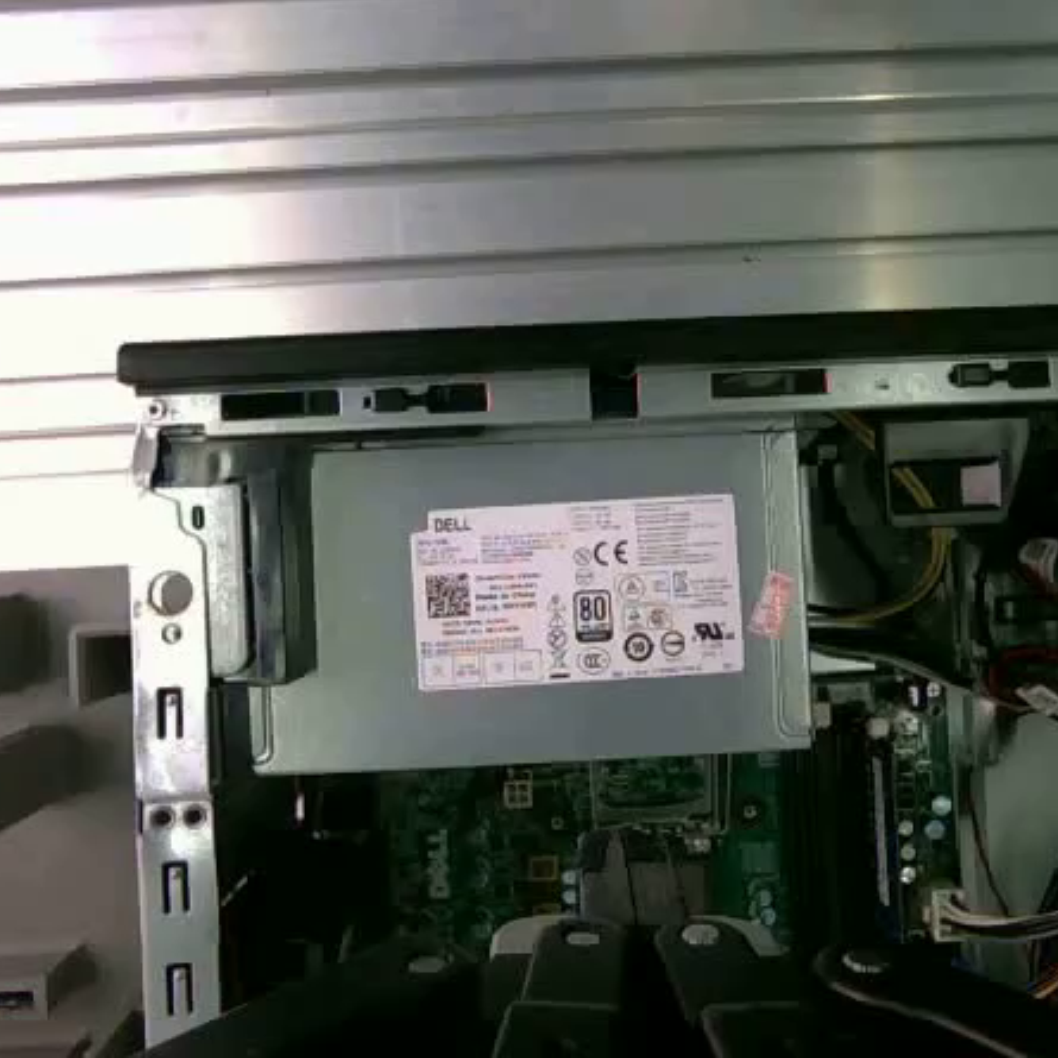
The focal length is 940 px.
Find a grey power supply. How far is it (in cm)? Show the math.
Pixel: (540, 595)
Opposite edges: (314, 609), (798, 582)
Size in the image = √((798 - 314)² + (609 - 582)²) = 485 px
Physical size ≈ 11.4 cm
Depth = focal length · physical size / size in the image = 940 · 11.4 / 485 = 22.1 cm
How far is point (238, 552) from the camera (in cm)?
20.9
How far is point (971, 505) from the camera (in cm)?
22.9
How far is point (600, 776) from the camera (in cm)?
35.0
